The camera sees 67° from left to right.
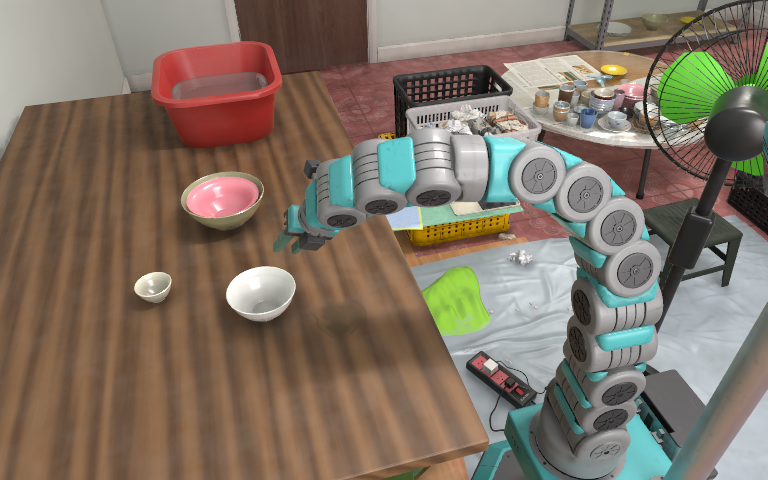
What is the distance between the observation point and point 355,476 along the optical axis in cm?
79.9

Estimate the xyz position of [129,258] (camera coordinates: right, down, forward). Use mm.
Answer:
(-511, 37, 1156)

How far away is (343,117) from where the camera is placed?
318.8cm

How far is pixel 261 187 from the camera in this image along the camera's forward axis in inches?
48.31

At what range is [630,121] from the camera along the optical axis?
237.2 centimetres

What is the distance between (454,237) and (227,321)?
1445 millimetres

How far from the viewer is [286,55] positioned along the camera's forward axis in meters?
3.596

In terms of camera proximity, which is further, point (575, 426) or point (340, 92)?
point (340, 92)

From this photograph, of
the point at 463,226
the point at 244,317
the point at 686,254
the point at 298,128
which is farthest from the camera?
the point at 463,226

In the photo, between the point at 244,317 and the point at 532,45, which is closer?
the point at 244,317

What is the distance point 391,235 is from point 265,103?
0.520m

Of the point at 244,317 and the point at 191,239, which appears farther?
the point at 191,239

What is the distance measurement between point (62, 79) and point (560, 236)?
2047 millimetres

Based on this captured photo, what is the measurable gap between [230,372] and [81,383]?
236 mm

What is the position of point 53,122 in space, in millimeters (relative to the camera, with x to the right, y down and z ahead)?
(-922, -328, 1605)

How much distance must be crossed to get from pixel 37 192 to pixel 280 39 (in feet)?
8.072

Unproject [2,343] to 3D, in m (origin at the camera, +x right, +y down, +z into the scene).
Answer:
(-0.655, 0.178, 0.988)

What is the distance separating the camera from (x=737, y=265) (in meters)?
2.211

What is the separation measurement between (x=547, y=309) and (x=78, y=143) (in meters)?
1.568

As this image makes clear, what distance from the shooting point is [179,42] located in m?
3.377

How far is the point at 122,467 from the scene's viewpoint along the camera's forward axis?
81.1cm

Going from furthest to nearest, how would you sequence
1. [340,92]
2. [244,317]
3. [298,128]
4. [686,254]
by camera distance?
[340,92], [298,128], [686,254], [244,317]

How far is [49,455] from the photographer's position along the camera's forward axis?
82.6cm
